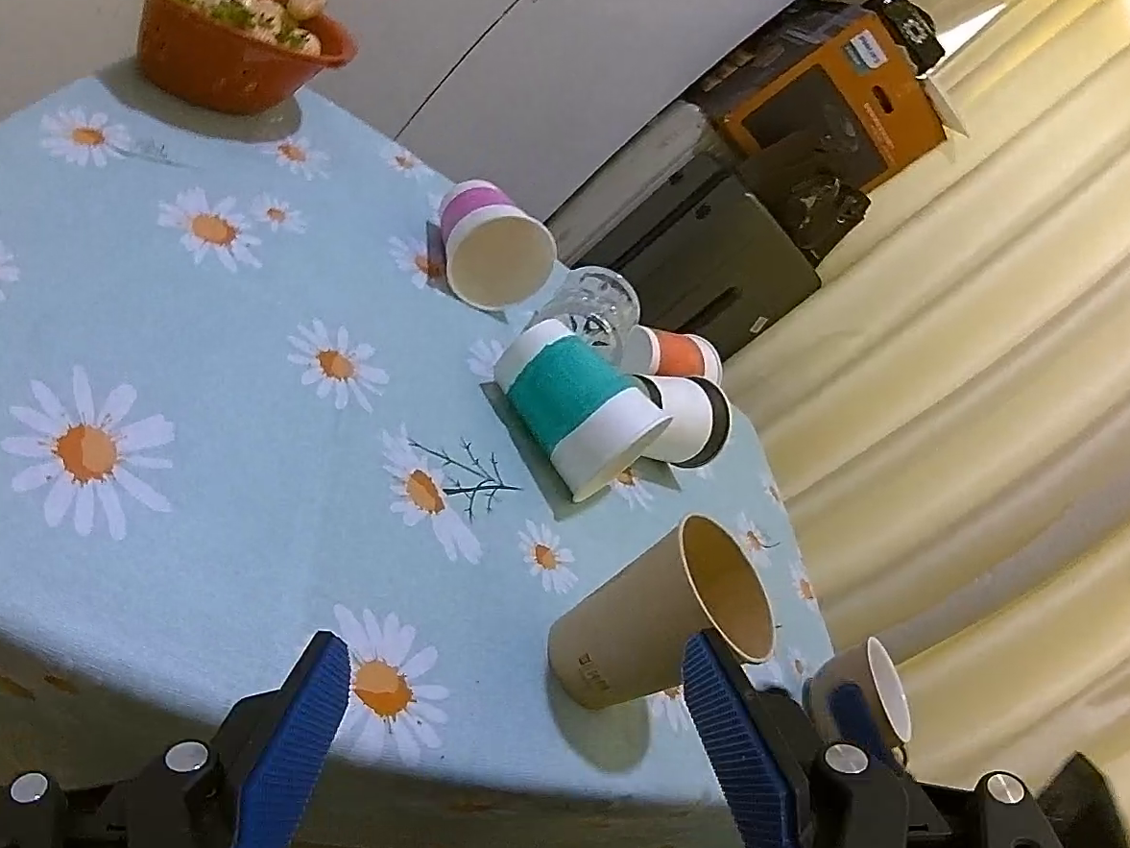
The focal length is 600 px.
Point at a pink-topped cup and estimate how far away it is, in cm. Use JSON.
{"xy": [498, 253], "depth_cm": 37.2}
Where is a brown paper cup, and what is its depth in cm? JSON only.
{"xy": [615, 646], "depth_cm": 24.1}
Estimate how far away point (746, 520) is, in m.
0.552
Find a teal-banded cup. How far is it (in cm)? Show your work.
Position in the image: (584, 413)
Edge pixels: (535, 439), (609, 365)
Apparent size = sqrt((609 - 535)^2 + (439 - 365)^2) = 105 px
Actual size ≈ 6.0 cm
Distance = focal length * actual size / apparent size = 600 * 6.0 / 105 = 34.3 cm
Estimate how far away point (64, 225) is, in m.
0.189
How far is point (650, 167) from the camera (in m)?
1.385
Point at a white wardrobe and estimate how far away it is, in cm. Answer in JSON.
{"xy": [530, 1], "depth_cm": 112.9}
